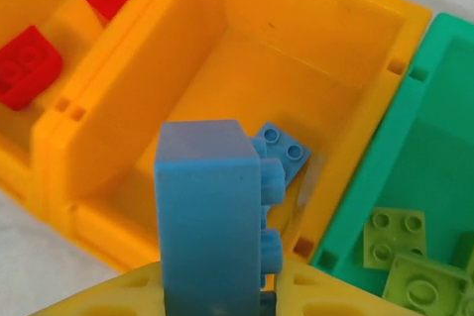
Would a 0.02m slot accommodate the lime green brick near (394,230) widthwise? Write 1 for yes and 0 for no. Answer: 0
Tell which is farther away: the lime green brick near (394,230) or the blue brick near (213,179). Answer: lime green brick
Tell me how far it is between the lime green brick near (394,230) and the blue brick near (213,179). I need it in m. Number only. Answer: 0.167
